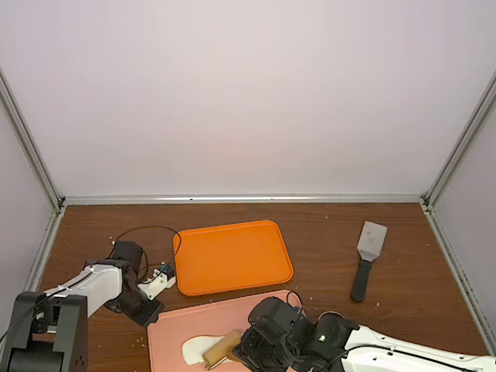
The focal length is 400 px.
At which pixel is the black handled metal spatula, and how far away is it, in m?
(370, 243), 1.124 m
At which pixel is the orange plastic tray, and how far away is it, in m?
(235, 257), 1.129 m
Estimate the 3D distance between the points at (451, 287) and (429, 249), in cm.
12.1
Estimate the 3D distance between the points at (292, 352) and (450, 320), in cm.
60.7
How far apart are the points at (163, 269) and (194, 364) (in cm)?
22.6
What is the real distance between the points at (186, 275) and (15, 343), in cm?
56.7
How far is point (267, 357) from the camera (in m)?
0.68
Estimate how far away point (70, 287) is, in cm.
58.3
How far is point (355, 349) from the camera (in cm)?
53.0
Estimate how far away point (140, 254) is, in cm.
86.3
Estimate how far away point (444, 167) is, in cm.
116.1
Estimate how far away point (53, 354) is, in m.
0.51
